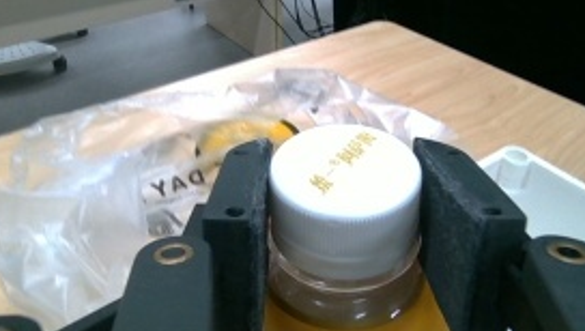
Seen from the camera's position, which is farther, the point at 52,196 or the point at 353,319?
the point at 52,196

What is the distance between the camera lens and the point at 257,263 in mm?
75

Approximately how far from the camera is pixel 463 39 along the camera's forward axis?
1.587 m

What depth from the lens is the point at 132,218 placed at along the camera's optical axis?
0.312 meters

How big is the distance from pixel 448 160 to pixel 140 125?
1.064 feet

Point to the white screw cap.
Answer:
(347,181)

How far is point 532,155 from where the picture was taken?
1.038 feet

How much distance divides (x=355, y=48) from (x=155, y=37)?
1673 millimetres

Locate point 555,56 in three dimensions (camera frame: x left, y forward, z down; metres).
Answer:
(-0.771, 1.347, -0.318)

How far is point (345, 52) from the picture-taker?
628 mm

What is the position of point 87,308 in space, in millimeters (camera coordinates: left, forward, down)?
(99, 227, 69)

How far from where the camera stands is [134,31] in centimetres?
214.9

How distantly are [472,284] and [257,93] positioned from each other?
0.329m

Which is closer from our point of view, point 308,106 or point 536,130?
point 308,106

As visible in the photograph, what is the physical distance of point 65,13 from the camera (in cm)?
134.2

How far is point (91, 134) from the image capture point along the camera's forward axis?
1.173 feet

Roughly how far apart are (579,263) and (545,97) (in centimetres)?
53.9

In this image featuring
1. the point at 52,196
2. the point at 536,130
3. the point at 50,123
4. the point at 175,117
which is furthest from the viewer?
the point at 536,130
